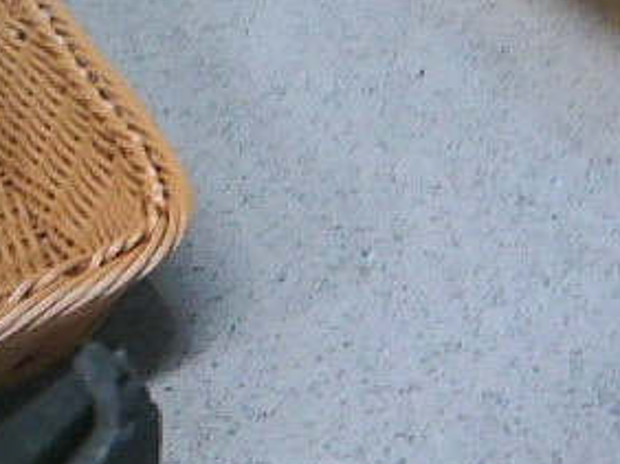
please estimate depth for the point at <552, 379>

35.9 centimetres from the camera.

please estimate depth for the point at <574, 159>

43.7 centimetres from the camera.

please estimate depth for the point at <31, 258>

40.1 centimetres from the camera.

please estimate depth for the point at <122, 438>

10.0 centimetres from the camera.

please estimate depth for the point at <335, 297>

39.2 centimetres from the camera.

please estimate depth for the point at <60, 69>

39.6 centimetres from the camera.

